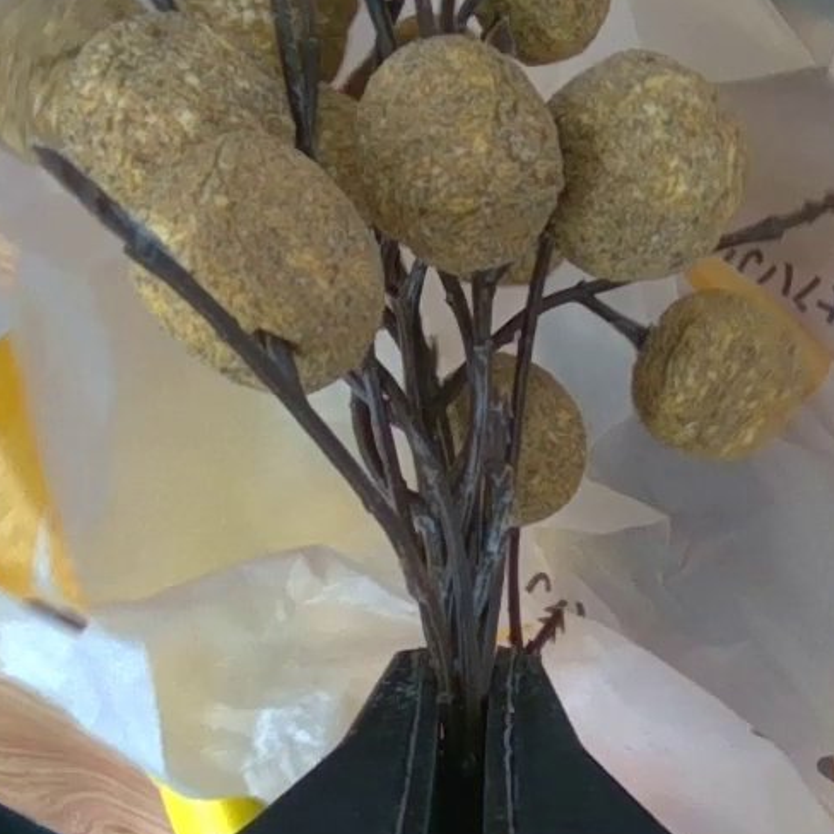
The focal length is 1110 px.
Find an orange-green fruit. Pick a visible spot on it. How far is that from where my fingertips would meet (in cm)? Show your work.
Where the fingertips would meet: at (454, 668), depth ≈ 14.9 cm
Orange-green fruit: at (651, 140), depth ≈ 11.3 cm
Forward = object depth − fingertip depth = 11.3 − 14.9 = -3.6 cm
Right of the fingertips ≈ 2.0 cm
Down from the fingertips ≈ -5.8 cm
Straight-line distance = √(forward² + right² + down²) = √((-3.6)² + 2.0² + (-5.8)²) = 7.1 cm
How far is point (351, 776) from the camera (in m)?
0.097
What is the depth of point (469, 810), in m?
0.113
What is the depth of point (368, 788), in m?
0.094
